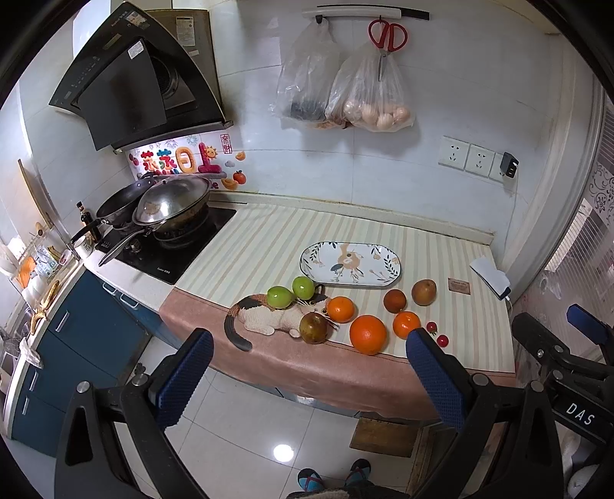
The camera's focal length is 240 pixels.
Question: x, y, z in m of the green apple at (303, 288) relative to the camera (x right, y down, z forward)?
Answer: [-0.011, 0.068, 0.568]

